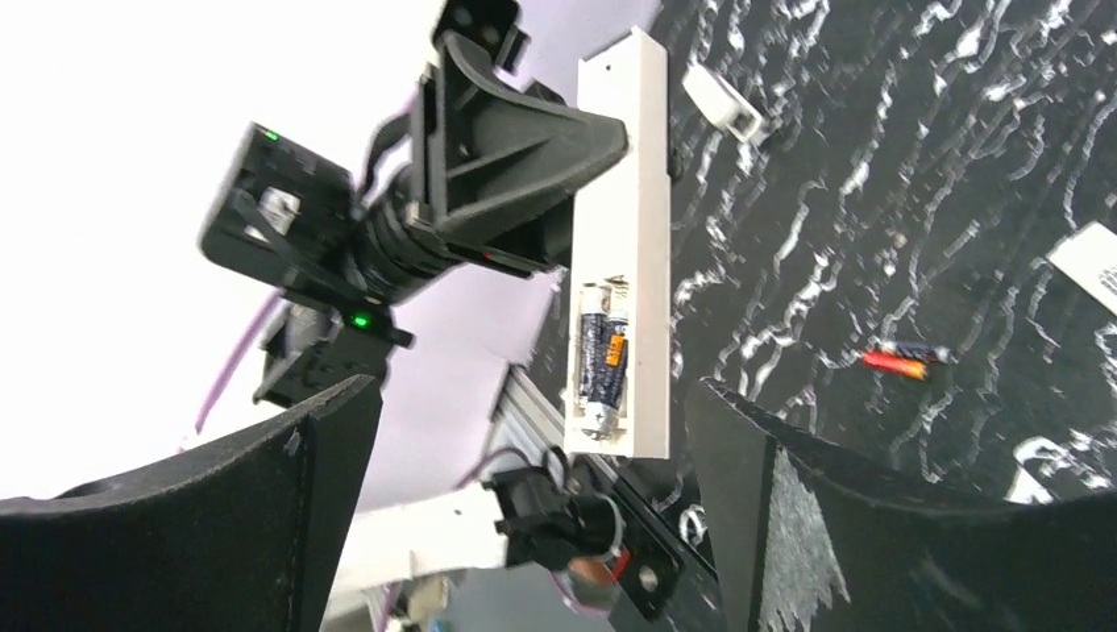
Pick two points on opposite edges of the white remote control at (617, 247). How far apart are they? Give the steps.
Physical size ≈ 14.8 cm
Endpoints: (616, 454), (619, 39)
Apparent size = √((619 − 616)² + (454 − 39)²) = 415 px
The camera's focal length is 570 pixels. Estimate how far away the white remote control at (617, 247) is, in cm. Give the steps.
Distance = focal length × physical size ÷ apparent size = 570 × 14.8 ÷ 415 = 20.3 cm
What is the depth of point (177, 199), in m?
0.593
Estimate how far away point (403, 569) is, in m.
0.473
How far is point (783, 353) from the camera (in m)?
0.474
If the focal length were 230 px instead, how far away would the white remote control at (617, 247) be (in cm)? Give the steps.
Distance = focal length × physical size ÷ apparent size = 230 × 14.8 ÷ 415 = 8.2 cm
